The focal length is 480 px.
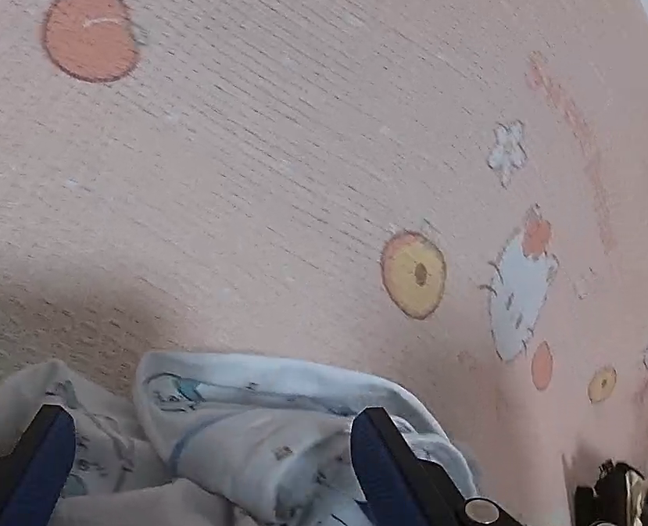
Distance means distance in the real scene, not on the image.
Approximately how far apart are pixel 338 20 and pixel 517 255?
27.9cm

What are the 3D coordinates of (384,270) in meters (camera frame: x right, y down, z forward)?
(0.043, 0.005, 0.339)

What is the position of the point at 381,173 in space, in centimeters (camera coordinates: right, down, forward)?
(4.1, -6.2, 33.3)

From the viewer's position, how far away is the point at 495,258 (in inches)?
16.77

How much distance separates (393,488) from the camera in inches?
3.41

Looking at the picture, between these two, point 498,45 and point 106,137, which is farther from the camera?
point 498,45

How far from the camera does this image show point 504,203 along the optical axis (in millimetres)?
413

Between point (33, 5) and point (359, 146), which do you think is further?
point (359, 146)

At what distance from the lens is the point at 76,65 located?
8.57 inches

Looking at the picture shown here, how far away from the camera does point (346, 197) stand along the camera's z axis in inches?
12.54

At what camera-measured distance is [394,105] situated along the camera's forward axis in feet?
1.083

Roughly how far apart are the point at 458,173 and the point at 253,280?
0.654 ft

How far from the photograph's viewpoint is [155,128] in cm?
24.2

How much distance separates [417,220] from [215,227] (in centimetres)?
16.4

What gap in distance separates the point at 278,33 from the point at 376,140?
0.321 feet

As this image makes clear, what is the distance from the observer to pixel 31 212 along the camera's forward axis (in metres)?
0.183

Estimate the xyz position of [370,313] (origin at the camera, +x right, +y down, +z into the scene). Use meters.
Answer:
(0.031, 0.033, 0.323)

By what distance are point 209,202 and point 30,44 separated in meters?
0.132

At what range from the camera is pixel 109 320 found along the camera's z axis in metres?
0.192

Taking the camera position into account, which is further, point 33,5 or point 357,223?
point 357,223

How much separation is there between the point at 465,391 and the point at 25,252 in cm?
35.8
